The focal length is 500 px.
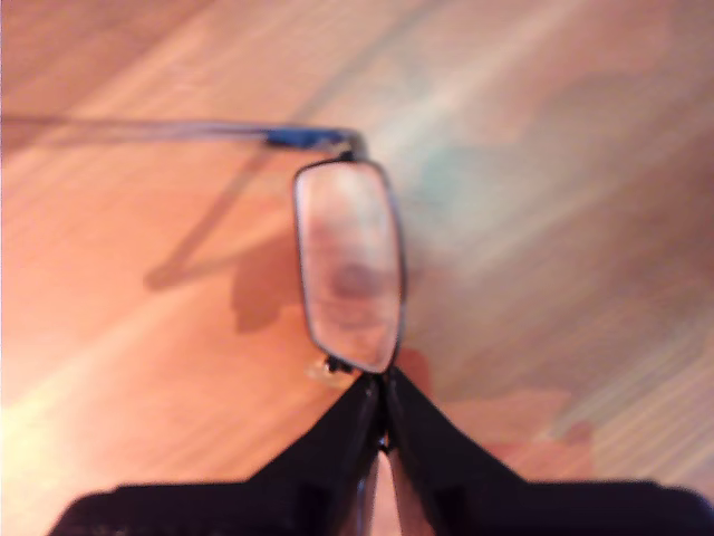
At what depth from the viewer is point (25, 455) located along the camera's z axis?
13.7 centimetres

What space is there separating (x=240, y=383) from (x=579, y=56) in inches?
4.92

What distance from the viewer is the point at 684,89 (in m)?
0.135

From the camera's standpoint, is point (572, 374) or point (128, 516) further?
point (572, 374)

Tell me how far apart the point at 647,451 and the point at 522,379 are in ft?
0.147

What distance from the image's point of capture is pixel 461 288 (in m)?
0.139

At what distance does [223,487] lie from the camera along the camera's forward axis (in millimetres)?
58

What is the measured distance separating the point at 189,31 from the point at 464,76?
70 mm

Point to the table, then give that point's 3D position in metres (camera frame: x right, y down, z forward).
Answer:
(557,168), at (0.052, -0.028, 0.136)

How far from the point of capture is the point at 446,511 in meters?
0.067

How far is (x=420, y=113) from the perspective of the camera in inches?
5.17

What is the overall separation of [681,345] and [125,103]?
164 mm

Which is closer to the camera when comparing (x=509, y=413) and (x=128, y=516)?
(x=128, y=516)

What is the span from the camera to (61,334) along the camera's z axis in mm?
134

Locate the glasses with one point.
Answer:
(348,268)

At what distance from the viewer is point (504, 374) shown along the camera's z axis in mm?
143

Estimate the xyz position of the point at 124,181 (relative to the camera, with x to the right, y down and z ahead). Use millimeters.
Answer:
(-61, -24, 129)

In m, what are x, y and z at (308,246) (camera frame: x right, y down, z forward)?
(-0.015, -0.007, 0.130)
